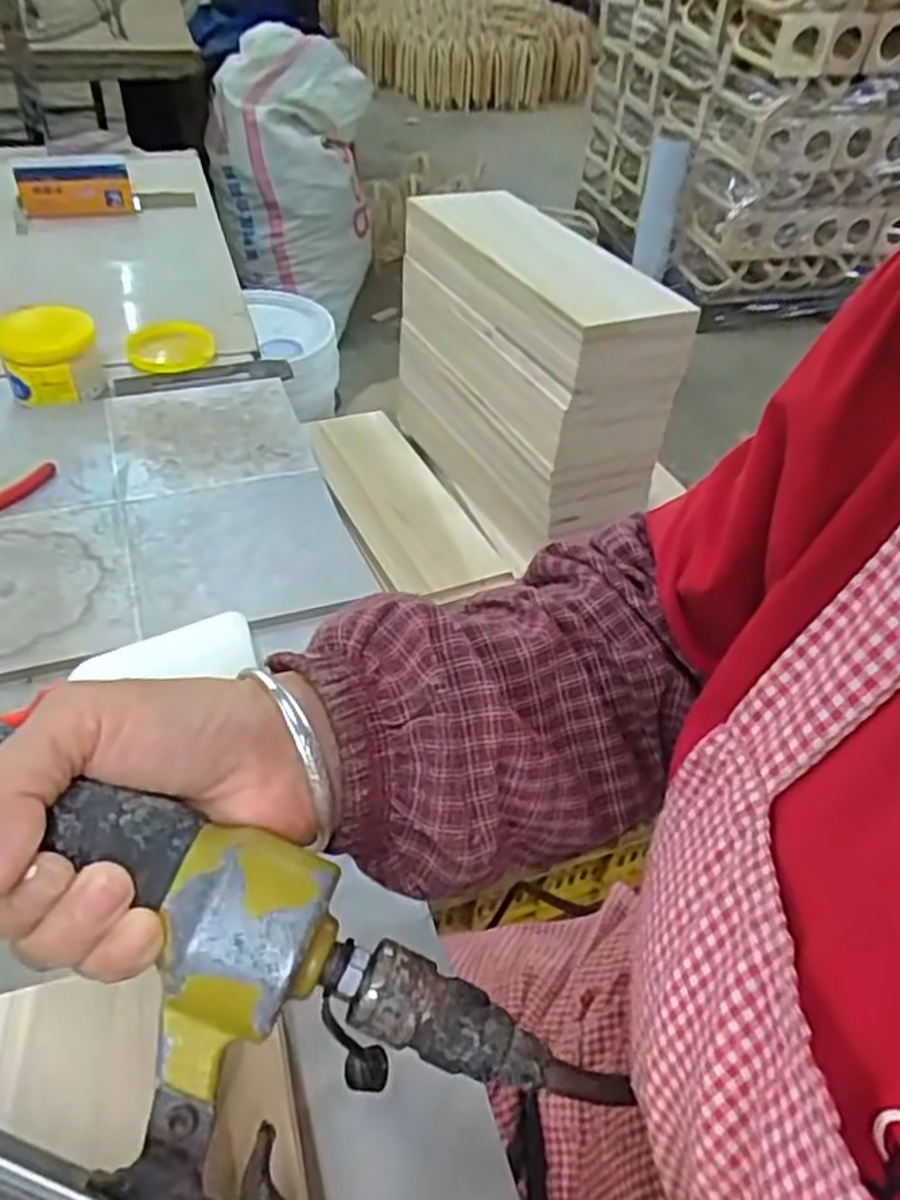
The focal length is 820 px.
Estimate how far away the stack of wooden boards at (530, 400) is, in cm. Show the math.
Edges: (518, 198), (518, 564)
Actual size ≈ 31.6 cm
Size in the image = 564 − 198 = 366 px
Distance = focal length × actual size / size in the image = 820 × 31.6 / 366 = 70.8 cm
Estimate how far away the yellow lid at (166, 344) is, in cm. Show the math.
Edges: (126, 351), (216, 344)
Actual size ≈ 8.5 cm
Size in the image = √((216 − 126)² + (351 − 344)²) = 90 px
Distance = focal length × actual size / size in the image = 820 × 8.5 / 90 = 77.4 cm
